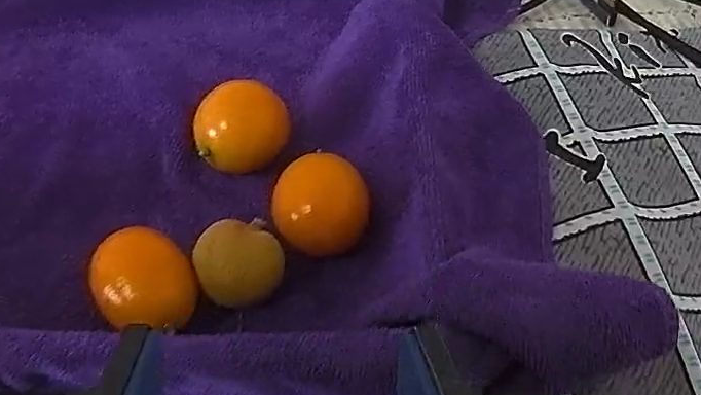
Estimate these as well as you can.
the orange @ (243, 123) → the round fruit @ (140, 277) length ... 66 mm
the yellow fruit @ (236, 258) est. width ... 27 mm
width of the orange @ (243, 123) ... 34 mm
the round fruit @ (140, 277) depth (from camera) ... 179 mm
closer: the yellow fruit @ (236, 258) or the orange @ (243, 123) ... the yellow fruit
